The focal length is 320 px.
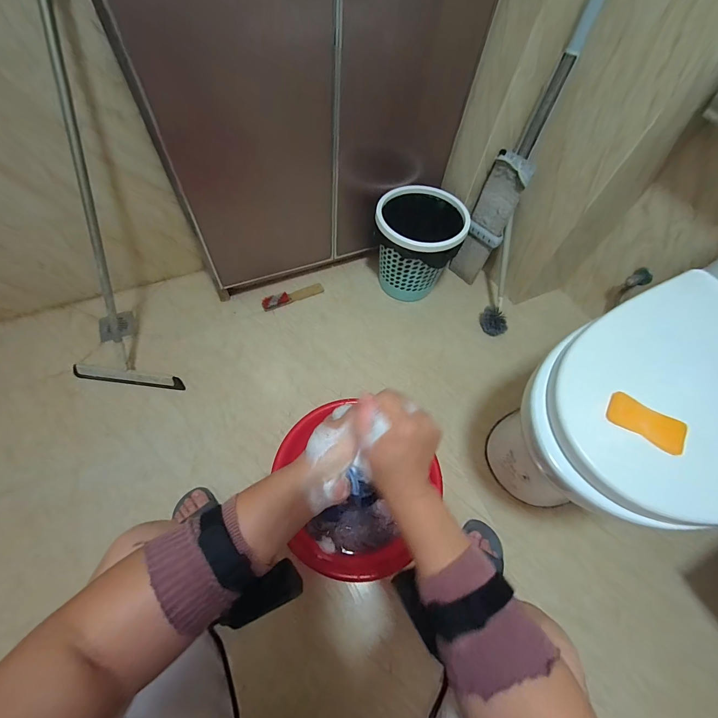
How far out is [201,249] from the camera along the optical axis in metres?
0.884

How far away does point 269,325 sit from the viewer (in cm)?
102.6

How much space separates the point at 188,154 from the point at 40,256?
54.4 centimetres

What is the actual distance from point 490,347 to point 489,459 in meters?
0.358

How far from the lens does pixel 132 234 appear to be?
3.023 ft

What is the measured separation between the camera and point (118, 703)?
0.773ft

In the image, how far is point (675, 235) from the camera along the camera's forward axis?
0.842 metres

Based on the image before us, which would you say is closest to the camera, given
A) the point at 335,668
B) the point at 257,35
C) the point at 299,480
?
the point at 299,480

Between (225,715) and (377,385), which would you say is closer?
(225,715)

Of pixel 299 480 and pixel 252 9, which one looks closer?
pixel 299 480

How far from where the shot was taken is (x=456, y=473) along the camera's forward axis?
82.6cm

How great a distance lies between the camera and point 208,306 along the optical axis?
1.034 metres

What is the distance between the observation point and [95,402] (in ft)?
2.851

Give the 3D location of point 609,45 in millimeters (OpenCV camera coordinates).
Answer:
(512, -642, 672)

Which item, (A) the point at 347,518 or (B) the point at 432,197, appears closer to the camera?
(A) the point at 347,518

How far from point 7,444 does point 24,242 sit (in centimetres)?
52.1

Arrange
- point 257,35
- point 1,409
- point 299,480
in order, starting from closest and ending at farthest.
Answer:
point 299,480 < point 257,35 < point 1,409

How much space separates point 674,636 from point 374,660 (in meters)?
0.644

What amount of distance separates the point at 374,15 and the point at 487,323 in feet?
3.831

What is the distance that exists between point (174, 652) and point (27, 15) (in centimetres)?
102.4

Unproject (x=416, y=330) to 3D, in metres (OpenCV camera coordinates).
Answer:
(0.187, -0.091, 1.052)

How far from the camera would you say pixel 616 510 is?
46.1 centimetres

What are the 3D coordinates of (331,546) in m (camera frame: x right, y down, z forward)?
(-0.060, 0.408, 0.700)
